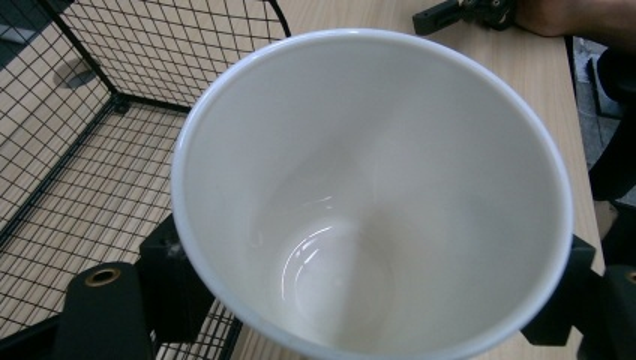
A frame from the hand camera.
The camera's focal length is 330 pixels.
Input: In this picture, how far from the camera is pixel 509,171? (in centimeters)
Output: 6.0 centimeters
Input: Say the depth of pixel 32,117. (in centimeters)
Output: 32.4 centimeters
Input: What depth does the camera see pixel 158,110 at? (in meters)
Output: 0.321 meters
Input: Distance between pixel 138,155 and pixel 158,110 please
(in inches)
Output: 2.1 inches
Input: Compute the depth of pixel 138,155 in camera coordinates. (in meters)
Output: 0.296 meters
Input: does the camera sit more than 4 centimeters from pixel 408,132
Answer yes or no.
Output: yes
